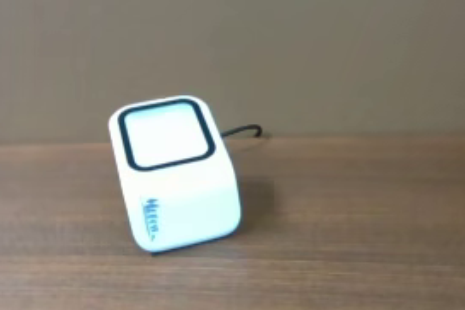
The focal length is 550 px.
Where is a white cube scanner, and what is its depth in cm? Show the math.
Location: (177, 177)
Edge pixels: (122, 183), (228, 159)
Size in the image = √((228 - 122)² + (183 - 159)²) = 109 px
Real size ≈ 8.5 cm
Depth = focal length · real size / size in the image = 550 · 8.5 / 109 = 42.9 cm
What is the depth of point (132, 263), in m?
0.435
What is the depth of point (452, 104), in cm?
58.8
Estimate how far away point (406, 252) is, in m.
0.415
